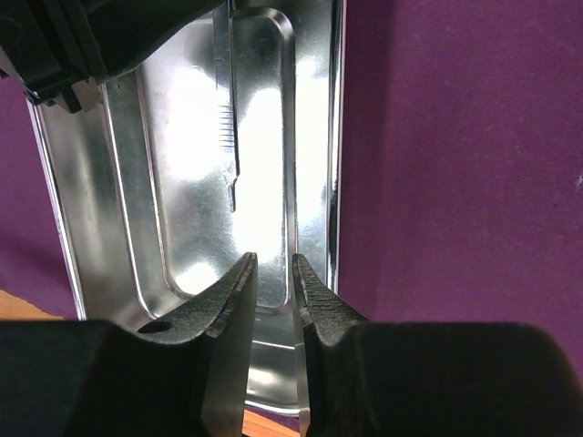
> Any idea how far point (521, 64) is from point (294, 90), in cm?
10.0 centimeters
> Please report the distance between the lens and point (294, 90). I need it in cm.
17.9 centimeters
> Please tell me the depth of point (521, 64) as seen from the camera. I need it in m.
0.148 meters
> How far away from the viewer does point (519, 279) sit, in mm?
177 millimeters
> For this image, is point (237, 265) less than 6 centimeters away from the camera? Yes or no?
No
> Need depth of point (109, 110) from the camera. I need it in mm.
215 millimeters
